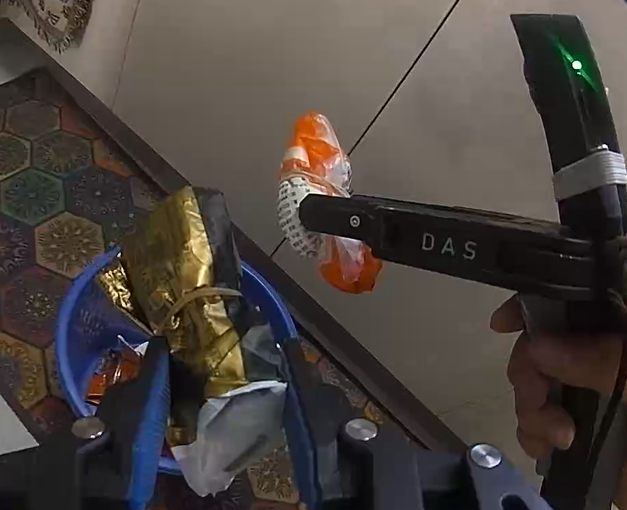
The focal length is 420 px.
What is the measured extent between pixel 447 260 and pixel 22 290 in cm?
64.5

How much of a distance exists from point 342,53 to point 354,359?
0.517m

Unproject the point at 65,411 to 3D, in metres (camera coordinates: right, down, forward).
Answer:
(-0.343, 0.234, 0.496)

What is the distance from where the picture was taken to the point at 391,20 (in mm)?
416

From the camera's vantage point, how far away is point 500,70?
15.49 inches

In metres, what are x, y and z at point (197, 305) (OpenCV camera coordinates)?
(-0.029, 0.013, 0.104)

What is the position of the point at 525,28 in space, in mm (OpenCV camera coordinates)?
(82, -78, 122)

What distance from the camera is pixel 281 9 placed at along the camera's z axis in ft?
1.521

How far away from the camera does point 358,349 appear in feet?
2.393

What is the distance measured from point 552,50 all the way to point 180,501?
64.4 cm

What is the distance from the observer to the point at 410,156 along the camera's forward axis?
0.500 meters

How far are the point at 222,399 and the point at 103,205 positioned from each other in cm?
73.0

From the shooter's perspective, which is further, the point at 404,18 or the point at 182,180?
the point at 182,180

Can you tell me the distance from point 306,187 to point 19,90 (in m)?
0.897

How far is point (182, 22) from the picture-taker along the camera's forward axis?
531 mm

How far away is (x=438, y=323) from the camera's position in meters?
0.614

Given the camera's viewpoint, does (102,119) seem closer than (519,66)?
No

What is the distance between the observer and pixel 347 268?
226 mm

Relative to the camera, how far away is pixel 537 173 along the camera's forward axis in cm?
43.4

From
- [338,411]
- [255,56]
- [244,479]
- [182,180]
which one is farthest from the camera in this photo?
[182,180]

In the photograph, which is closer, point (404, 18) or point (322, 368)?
point (404, 18)

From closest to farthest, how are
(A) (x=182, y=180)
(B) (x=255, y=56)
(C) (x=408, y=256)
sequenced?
(C) (x=408, y=256) → (B) (x=255, y=56) → (A) (x=182, y=180)

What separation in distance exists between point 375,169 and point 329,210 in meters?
0.356
